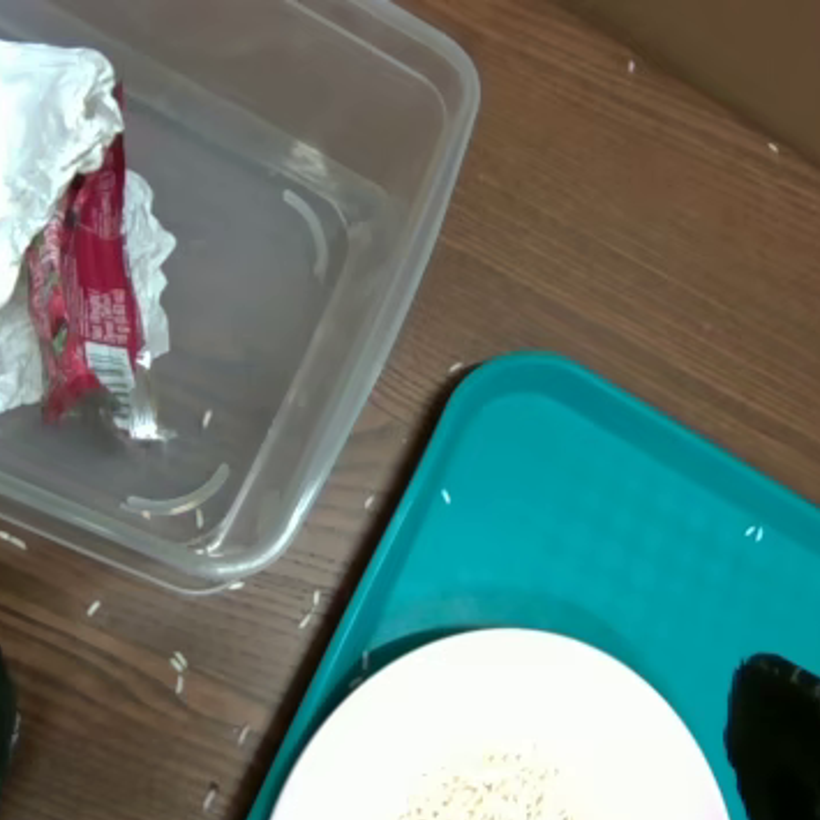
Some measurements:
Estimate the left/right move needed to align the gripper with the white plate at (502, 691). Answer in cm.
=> right: 5 centimeters
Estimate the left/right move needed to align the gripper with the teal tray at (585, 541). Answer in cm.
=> right: 9 centimeters
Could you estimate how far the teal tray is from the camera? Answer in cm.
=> 33 centimeters
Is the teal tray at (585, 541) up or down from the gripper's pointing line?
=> down
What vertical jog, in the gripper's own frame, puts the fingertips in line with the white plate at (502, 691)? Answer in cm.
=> down: 15 centimeters
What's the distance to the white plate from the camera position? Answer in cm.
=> 29 centimeters
